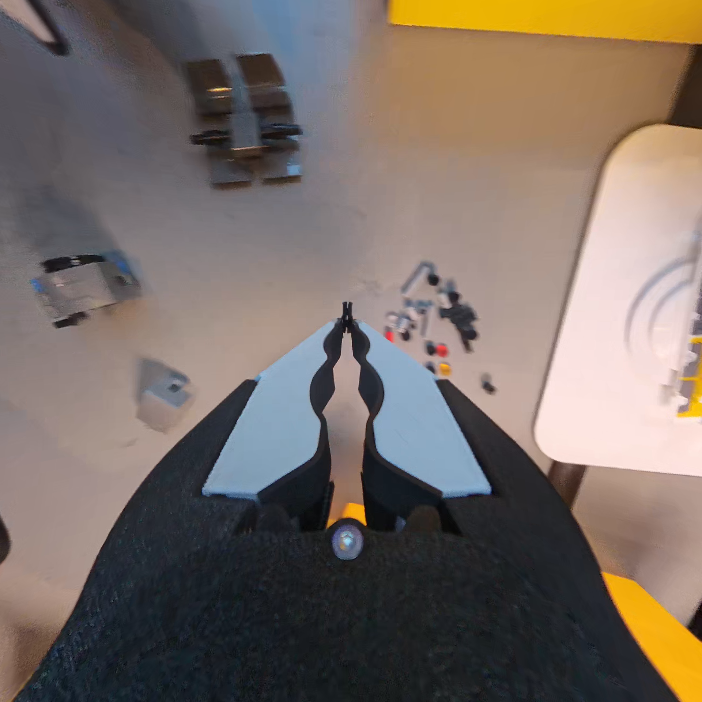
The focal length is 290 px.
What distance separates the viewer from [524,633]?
0.042 meters

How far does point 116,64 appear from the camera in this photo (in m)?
0.171

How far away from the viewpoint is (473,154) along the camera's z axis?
7.18 inches

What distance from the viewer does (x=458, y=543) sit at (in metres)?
0.051

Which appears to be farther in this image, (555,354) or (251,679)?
(555,354)

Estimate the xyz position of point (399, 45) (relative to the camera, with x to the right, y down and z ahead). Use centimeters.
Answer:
(2.8, -17.5, 16.9)

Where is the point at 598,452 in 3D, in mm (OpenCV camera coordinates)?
(190, 78, 227)

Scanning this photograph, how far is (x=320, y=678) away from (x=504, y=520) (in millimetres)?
41

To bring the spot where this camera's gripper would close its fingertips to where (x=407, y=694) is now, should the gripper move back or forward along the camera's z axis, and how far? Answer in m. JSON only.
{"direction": "back", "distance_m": 0.116}

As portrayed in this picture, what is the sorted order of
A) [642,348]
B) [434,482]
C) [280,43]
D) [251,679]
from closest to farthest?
[251,679]
[434,482]
[280,43]
[642,348]

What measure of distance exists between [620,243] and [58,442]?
0.427 m

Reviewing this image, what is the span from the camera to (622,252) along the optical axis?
0.192 meters

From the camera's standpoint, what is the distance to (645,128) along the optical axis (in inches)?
6.91

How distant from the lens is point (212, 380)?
8.55 inches

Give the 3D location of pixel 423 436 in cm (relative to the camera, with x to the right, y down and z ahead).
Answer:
(1.9, 2.2, 7.6)

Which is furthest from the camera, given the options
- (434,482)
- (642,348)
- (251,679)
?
(642,348)

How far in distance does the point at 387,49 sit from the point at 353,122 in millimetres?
41

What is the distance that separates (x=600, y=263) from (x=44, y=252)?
14.45 inches

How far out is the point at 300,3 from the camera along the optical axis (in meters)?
0.164

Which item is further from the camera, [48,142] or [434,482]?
[48,142]

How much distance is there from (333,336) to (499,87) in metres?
0.185

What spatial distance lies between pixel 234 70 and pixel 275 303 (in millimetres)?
135

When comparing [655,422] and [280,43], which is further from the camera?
[655,422]

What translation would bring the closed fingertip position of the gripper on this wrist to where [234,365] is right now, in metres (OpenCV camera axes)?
(-0.085, 0.025, 0.062)

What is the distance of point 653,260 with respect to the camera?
193mm

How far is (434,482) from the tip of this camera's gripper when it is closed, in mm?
99

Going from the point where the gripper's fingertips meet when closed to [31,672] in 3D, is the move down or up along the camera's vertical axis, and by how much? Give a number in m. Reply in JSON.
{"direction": "down", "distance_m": 0.326}
